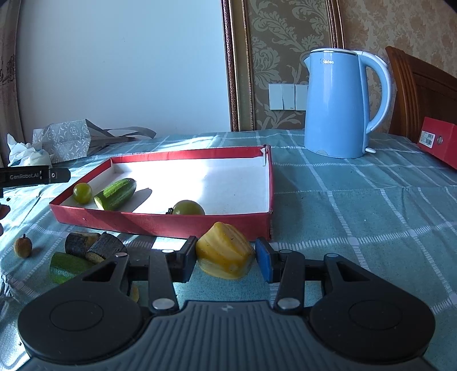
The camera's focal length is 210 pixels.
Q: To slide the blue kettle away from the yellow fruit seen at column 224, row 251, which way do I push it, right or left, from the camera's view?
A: Right.
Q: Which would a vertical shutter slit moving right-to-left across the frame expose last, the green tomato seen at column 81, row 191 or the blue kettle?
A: The green tomato.
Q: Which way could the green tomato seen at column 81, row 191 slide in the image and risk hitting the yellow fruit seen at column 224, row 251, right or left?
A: Right.
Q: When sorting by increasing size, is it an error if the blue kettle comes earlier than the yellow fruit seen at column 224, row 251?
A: Yes.
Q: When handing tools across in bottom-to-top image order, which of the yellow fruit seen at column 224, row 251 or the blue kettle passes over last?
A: The blue kettle.
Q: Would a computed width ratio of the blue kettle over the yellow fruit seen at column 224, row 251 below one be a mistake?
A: Yes.
